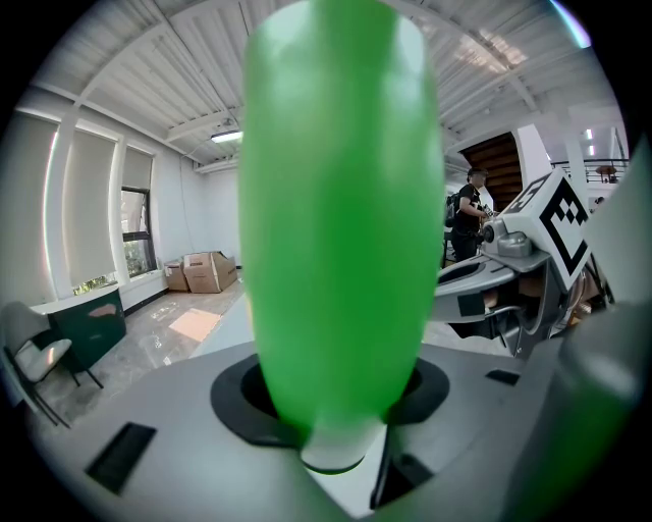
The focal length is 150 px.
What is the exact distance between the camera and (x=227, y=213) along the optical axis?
10.538 feet

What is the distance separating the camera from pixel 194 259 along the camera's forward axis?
6.225 ft

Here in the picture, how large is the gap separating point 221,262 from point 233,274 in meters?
0.445

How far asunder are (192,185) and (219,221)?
41.84 inches

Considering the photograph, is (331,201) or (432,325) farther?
(432,325)

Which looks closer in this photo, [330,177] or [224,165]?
[330,177]

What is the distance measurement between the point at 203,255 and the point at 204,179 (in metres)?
2.387

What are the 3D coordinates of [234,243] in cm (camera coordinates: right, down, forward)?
(-219.9, -40.0, 336.0)

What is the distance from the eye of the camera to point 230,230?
3295mm

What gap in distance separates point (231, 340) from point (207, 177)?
4238mm

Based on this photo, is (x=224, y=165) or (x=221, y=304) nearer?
(x=221, y=304)

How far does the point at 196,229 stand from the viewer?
9.098 feet

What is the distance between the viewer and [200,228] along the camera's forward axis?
290.4 cm

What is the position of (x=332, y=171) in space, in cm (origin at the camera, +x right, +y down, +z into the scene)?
(0.3, -4.1, 6.6)

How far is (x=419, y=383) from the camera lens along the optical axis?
0.324ft

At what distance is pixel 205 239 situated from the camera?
3.072 m

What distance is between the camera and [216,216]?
10.433ft
